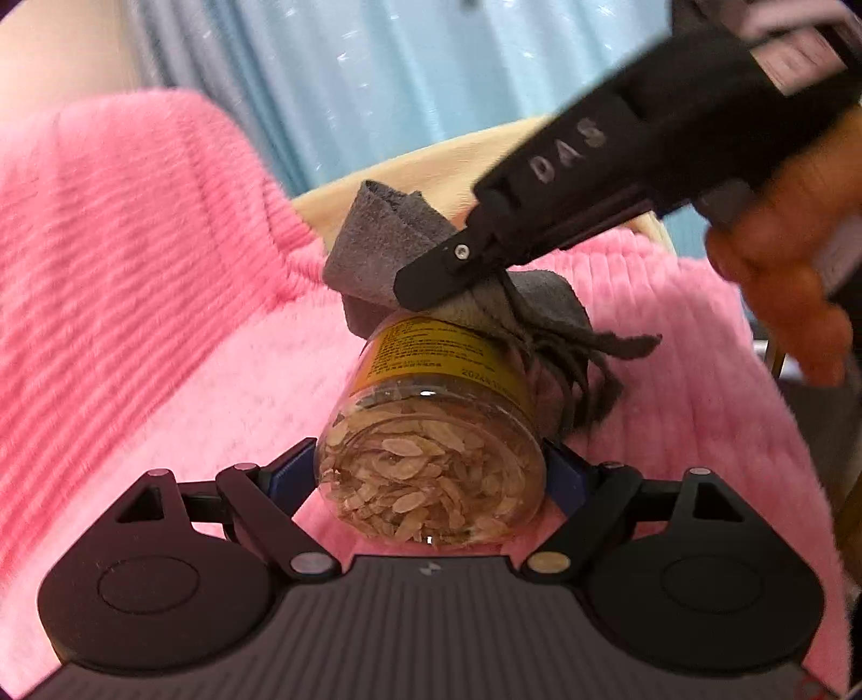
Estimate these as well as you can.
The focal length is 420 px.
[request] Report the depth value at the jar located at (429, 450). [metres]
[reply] 0.120 metres.
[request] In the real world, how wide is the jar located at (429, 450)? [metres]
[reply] 0.063 metres.
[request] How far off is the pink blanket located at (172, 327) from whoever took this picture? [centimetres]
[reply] 37.0 centimetres.
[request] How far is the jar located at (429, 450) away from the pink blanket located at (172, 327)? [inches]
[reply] 15.1 inches.
